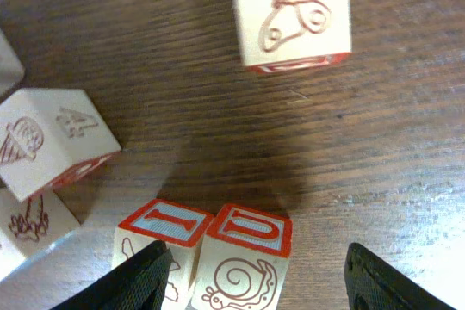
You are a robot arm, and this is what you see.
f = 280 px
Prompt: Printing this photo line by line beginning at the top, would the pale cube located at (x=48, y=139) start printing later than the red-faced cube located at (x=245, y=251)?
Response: no

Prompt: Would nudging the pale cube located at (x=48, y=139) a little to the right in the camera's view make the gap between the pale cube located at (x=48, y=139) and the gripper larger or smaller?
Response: smaller

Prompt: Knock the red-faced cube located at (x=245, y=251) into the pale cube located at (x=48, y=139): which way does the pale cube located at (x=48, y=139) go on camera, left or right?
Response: left

